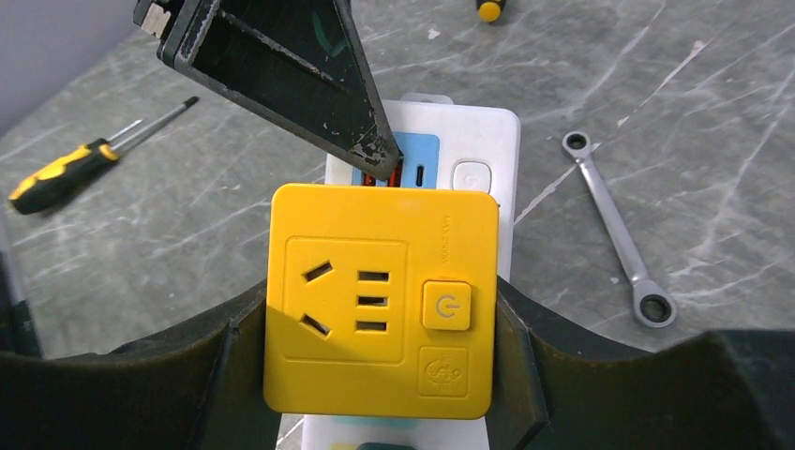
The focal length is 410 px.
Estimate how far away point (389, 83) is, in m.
0.356
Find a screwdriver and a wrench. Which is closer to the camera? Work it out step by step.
Screwdriver: at (48, 187), depth ≈ 38.4 cm
Wrench: at (652, 305), depth ≈ 23.5 cm
Compare the depths: 23.5 < 38.4
Answer: wrench
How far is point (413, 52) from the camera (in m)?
0.363
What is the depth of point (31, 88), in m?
0.485
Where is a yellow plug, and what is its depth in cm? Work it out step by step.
Position in the image: (382, 258)
Endpoints: (377, 416), (385, 188)
Size in pixels = √((385 - 377)² + (416 - 188)²) = 228 px
Actual size ≈ 5.6 cm
Distance from the camera = focal length × actual size / size in pixels = 410 × 5.6 / 228 = 10.1 cm
